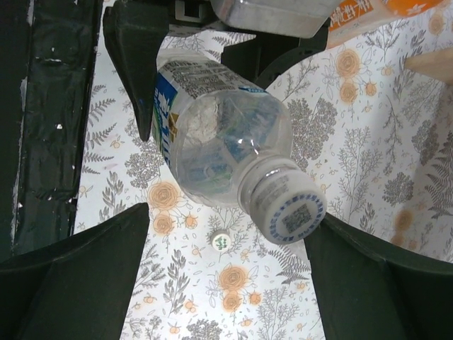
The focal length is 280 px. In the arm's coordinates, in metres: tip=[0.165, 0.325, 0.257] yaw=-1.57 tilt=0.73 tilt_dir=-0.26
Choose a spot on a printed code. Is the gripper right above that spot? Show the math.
Printed code: at (301, 216)
Going straight down, the gripper lands at: (186, 158)
Gap right in the picture ≈ 0.021 m
Gap up in the picture ≈ 0.009 m, after correcting for the viewing angle (in raw pixels, the point is below the landing spot)
Picture right, in the arm's axes = (cos(yaw), sin(yaw)) = (cos(-1.57), sin(-1.57)) = (0.001, -1.000)
Picture up, in the arm's axes = (-sin(yaw), cos(yaw)) = (1.000, 0.001)
Move = gap right * picture right + gap up * picture up = 0.021 * (0.001, -1.000) + 0.009 * (1.000, 0.001) = (0.009, -0.021) m
New position = tip + move = (0.165, 0.325) + (0.009, -0.021) = (0.174, 0.304) m
Distance to move = sqrt(0.009^2 + (-0.021)^2) = 0.023 m
Lined up (within 0.02 m)? 0.023 >= 0.02, so no
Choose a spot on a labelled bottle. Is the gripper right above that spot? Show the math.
Labelled bottle: at (222, 132)
Going straight down, the gripper lands at: (186, 158)
Gap right in the picture ≈ -0.003 m
Gap up in the picture ≈ 0.040 m
Picture right, in the arm's axes = (cos(yaw), sin(yaw)) = (cos(-1.57), sin(-1.57)) = (0.001, -1.000)
Picture up, in the arm's axes = (-sin(yaw), cos(yaw)) = (1.000, 0.001)
Move = gap right * picture right + gap up * picture up = -0.003 * (0.001, -1.000) + 0.040 * (1.000, 0.001) = (0.040, 0.003) m
New position = tip + move = (0.165, 0.325) + (0.040, 0.003) = (0.205, 0.328) m
Distance to move = sqrt(0.040^2 + 0.003^2) = 0.040 m
Lined up (within 0.02 m)? 0.040 >= 0.02, so no
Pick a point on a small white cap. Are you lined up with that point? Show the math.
Small white cap: at (221, 241)
Going straight down, the gripper lands at: (186, 158)
Gap right in the picture ≈ 0.047 m
Gap up in the picture ≈ -0.121 m
Picture right, in the arm's axes = (cos(yaw), sin(yaw)) = (cos(-1.57), sin(-1.57)) = (0.001, -1.000)
Picture up, in the arm's axes = (-sin(yaw), cos(yaw)) = (1.000, 0.001)
Move = gap right * picture right + gap up * picture up = 0.047 * (0.001, -1.000) + (-0.121) * (1.000, 0.001) = (-0.121, -0.047) m
New position = tip + move = (0.165, 0.325) + (-0.121, -0.047) = (0.044, 0.278) m
Distance to move = sqrt((-0.121)^2 + (-0.047)^2) = 0.130 m
Lined up (within 0.02 m)? 0.130 >= 0.02, so no
